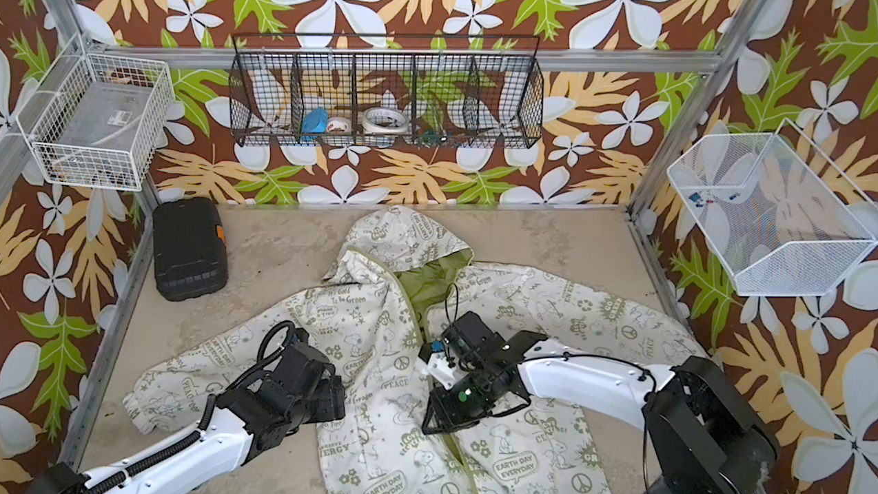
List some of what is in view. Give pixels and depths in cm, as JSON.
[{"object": "black plastic case", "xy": [188, 234], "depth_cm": 110.6}, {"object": "white wire basket", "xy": [97, 118], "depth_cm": 87.3}, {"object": "blue object in basket", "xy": [315, 121], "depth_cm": 95.2}, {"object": "white tape roll", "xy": [376, 120], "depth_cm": 100.7}, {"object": "white mesh basket", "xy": [754, 195], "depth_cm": 89.2}, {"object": "black wire basket", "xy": [395, 91], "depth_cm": 101.2}]
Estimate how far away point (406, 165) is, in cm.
117.5
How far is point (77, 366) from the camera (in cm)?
95.8
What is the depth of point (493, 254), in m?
1.156
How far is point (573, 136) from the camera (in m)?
1.122
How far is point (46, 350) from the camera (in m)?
0.857
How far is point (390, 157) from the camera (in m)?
1.163
